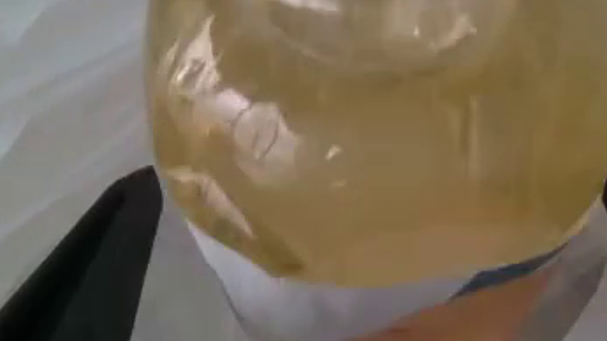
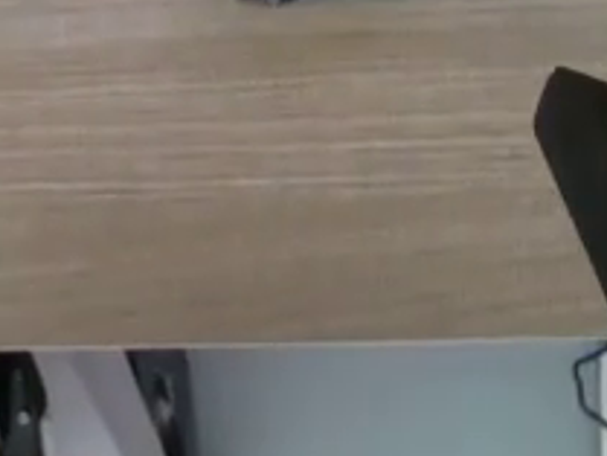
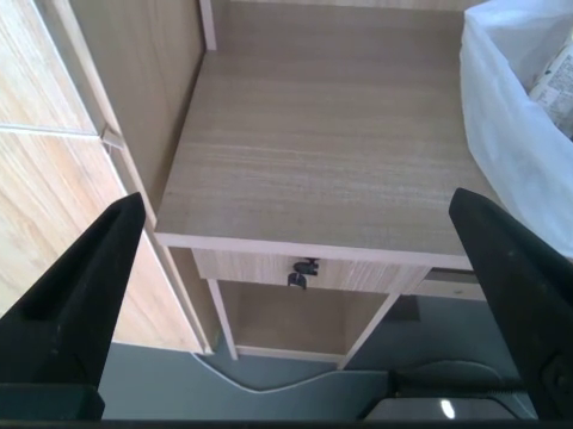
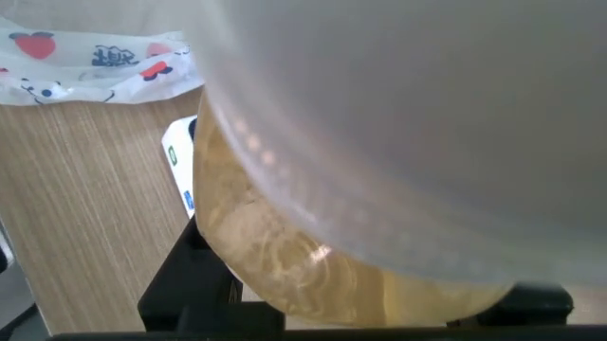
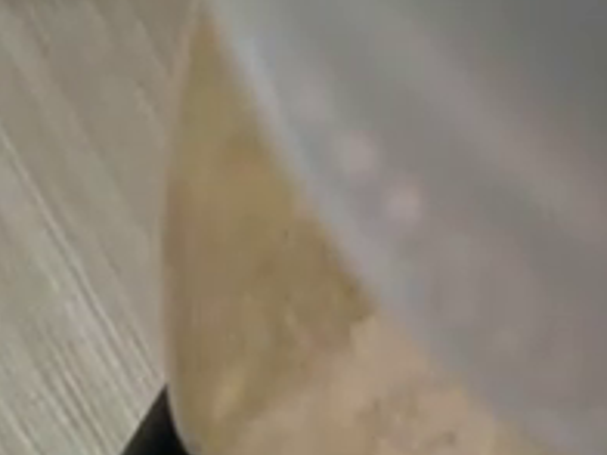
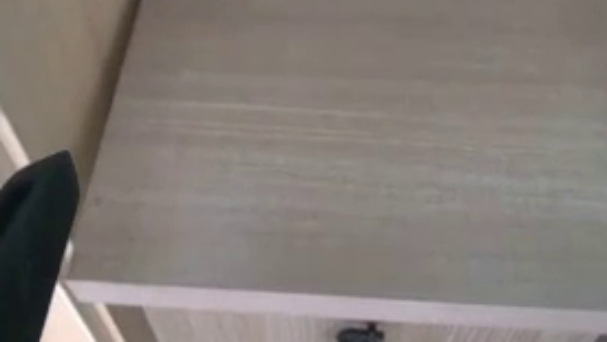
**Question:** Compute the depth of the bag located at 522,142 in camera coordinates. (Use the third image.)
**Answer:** ~0.407 meters.

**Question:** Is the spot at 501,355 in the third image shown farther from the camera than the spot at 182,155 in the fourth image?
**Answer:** Yes.

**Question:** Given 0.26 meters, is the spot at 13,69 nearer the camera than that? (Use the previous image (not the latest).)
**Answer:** No.

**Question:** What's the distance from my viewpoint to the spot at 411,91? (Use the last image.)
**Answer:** ~0.482 meters.

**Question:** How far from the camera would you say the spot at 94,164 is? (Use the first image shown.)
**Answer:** ~0.189 meters.

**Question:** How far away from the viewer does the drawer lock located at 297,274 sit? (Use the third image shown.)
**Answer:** ~0.465 meters.

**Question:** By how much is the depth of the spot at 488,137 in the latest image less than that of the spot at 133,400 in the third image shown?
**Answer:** 0.495 meters.

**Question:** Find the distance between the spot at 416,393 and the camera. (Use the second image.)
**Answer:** ~1.168 meters.

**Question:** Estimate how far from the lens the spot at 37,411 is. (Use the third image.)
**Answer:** ~0.060 meters.

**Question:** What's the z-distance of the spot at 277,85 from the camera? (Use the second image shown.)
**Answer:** ~0.351 meters.

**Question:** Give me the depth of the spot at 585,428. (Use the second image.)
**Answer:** ~1.199 meters.

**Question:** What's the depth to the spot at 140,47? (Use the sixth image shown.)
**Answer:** ~0.501 meters.

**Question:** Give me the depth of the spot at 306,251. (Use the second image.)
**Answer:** ~0.367 meters.

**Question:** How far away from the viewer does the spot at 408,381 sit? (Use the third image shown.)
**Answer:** ~1.034 meters.

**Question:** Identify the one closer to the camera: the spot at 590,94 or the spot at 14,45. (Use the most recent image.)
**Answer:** The spot at 14,45.

